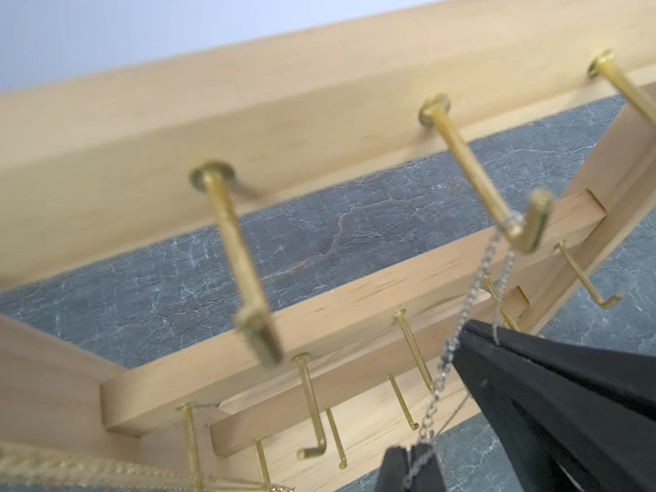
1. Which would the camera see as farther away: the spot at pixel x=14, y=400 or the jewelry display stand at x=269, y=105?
The spot at pixel x=14, y=400
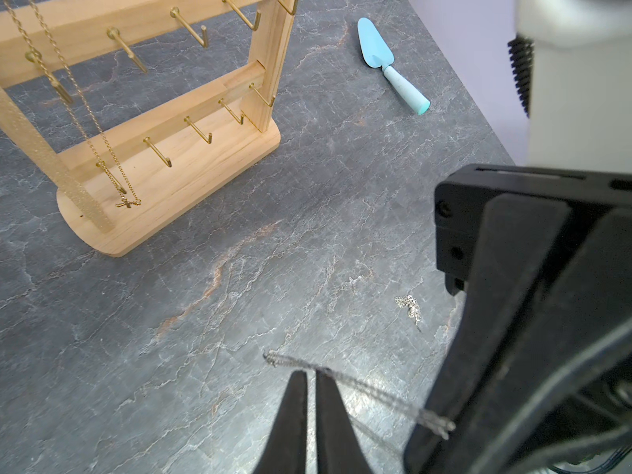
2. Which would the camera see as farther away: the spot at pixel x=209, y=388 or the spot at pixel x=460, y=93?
The spot at pixel x=460, y=93
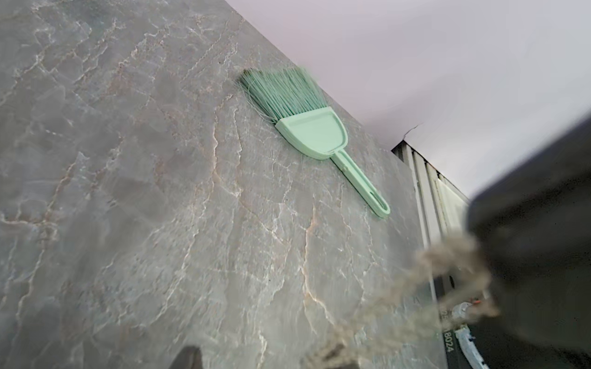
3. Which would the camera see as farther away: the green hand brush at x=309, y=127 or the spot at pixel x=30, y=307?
The green hand brush at x=309, y=127
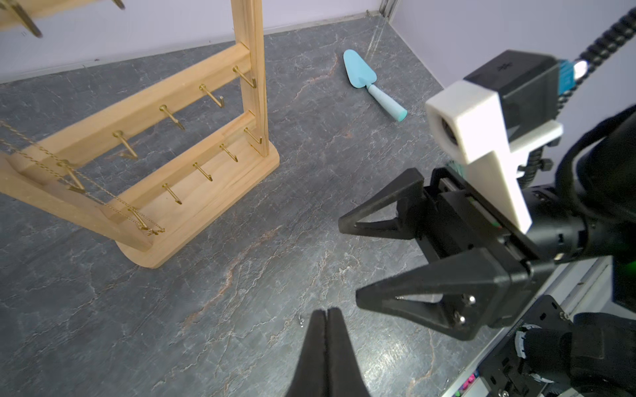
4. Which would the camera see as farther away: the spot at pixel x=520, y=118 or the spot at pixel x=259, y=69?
The spot at pixel x=259, y=69
